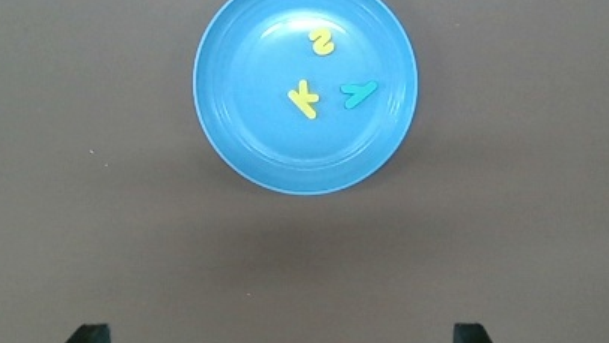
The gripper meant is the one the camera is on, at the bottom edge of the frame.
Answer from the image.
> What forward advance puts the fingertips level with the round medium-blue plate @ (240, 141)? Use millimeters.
364mm ahead.
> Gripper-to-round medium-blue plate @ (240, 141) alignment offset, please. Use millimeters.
Slide 63mm to the left and 8mm up.
